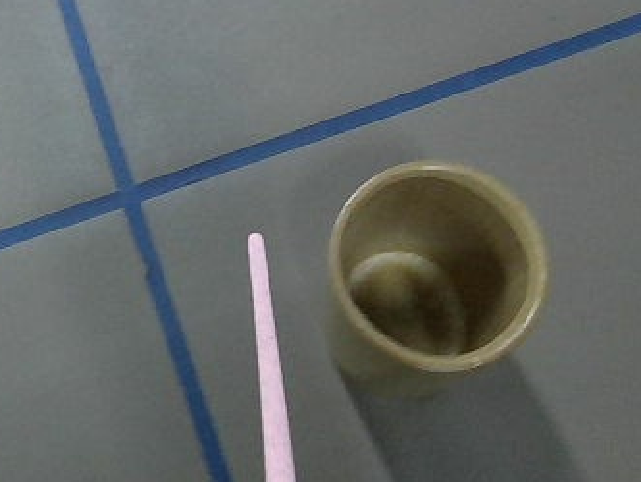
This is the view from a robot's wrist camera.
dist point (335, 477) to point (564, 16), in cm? 28.8
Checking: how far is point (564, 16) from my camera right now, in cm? 52.1
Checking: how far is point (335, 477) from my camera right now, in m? 0.445
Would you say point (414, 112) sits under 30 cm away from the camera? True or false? False
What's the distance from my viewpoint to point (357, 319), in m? 0.365
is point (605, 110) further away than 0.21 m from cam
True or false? True
